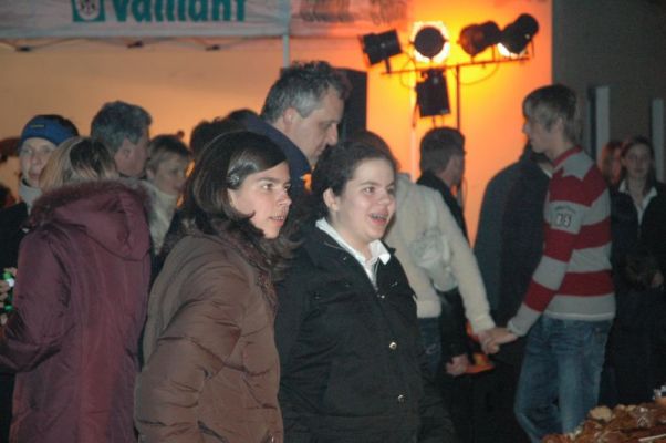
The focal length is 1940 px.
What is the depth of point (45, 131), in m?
6.333
